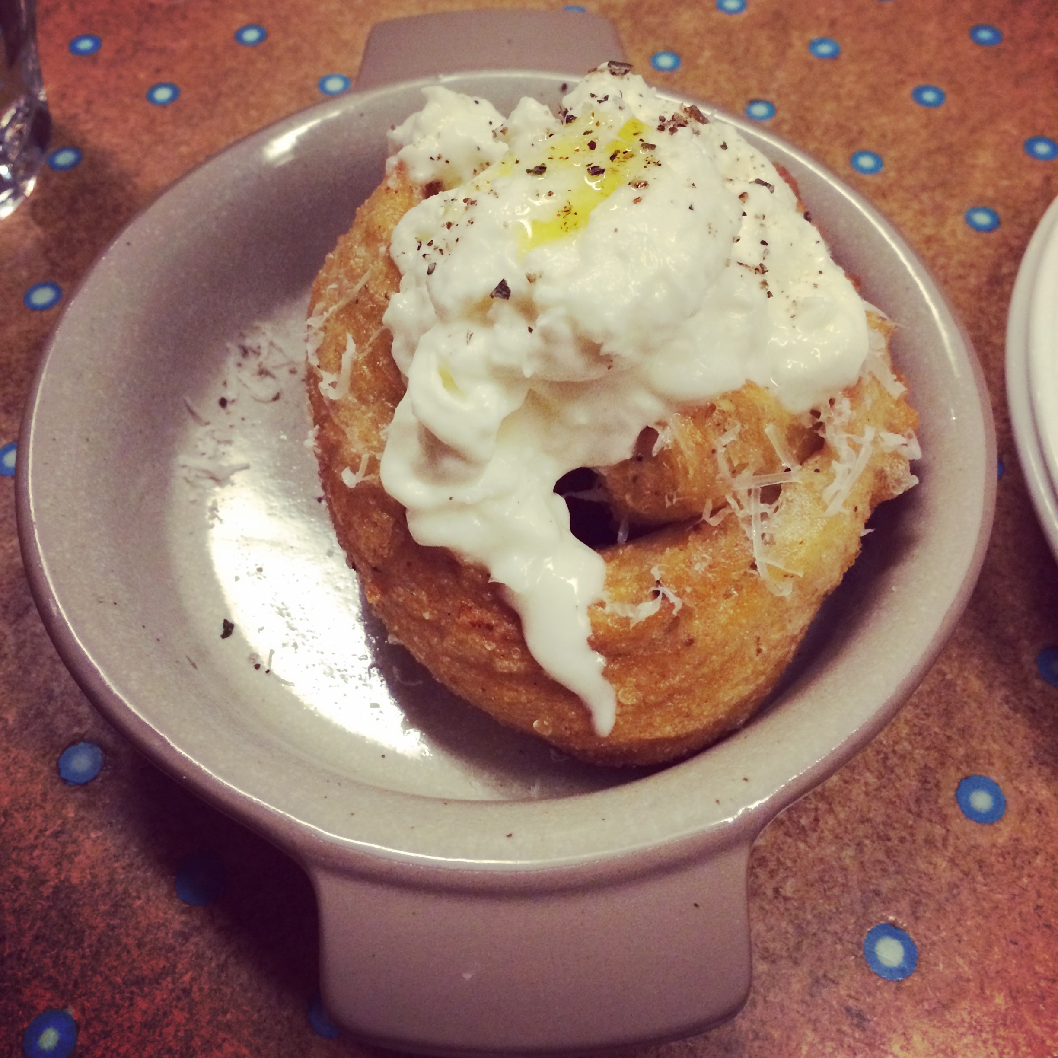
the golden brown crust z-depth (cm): 20.8
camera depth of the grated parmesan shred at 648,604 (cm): 20.5
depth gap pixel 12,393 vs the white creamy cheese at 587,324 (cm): 8.8
